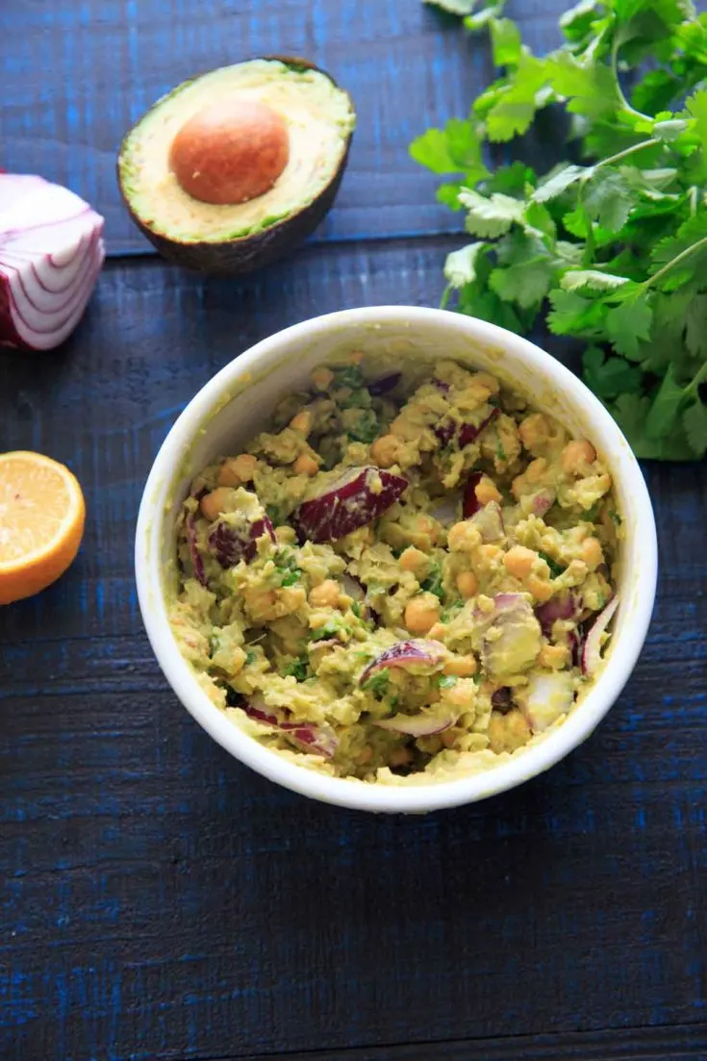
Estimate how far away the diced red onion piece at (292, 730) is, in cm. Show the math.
Edge pixels: (246, 714), (335, 742)
Real size: about 2.9 cm
Size in pixels = sqrt((335 - 246)^2 + (742 - 714)^2) = 93 px
Focal length: about 2130 px
Depth = focal length * real size / size in pixels = 2130 * 2.9 / 93 = 66.4 cm
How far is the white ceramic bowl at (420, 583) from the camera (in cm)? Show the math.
Edge pixels: (134, 557), (656, 557)
Real size: about 16.2 cm
Size in pixels = 656 - 134 = 522 px
Depth = focal length * real size / size in pixels = 2130 * 16.2 / 522 = 66.1 cm
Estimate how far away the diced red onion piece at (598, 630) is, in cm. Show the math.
Edge pixels: (614, 596), (590, 676)
Real size: about 2.6 cm
Size in pixels = sqrt((614 - 590)^2 + (676 - 596)^2) = 84 px
Depth = focal length * real size / size in pixels = 2130 * 2.6 / 84 = 65.9 cm
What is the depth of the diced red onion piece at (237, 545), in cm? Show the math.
Edge pixels: (208, 540), (275, 540)
Real size: about 2.1 cm
Size in pixels = 275 - 208 = 67 px
Depth = focal length * real size / size in pixels = 2130 * 2.1 / 67 = 66.8 cm
